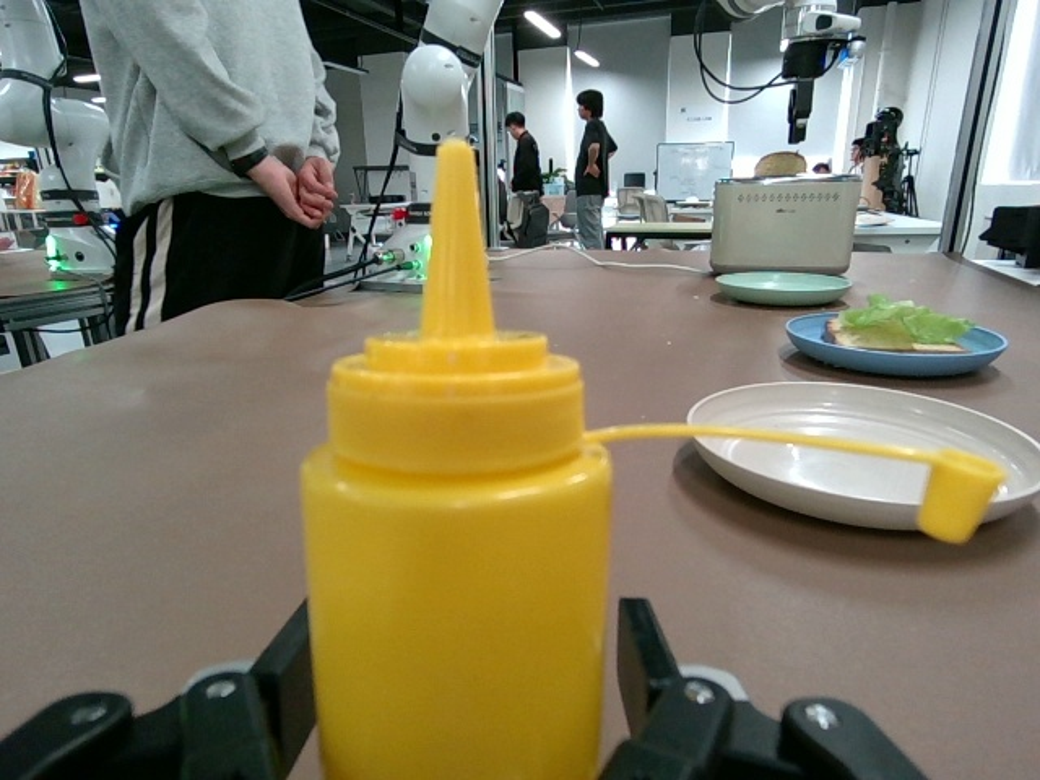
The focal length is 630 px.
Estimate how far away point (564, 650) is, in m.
0.110
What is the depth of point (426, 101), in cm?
106.0
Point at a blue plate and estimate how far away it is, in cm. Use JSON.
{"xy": [951, 364], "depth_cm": 55.3}
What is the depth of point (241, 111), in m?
1.013
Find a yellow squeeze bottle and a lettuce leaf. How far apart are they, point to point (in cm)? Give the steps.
Yellow squeeze bottle: pixel (457, 488), depth ≈ 10.1 cm
Lettuce leaf: pixel (889, 324), depth ≈ 61.6 cm
Gap in the image plane ≈ 38.1 cm
Depth gap = 61.6 − 10.1 = 51.5 cm
Total distance = √(gap in the image plane² + depth gap²) = √(38.1² + 51.5²) = 64.1 cm
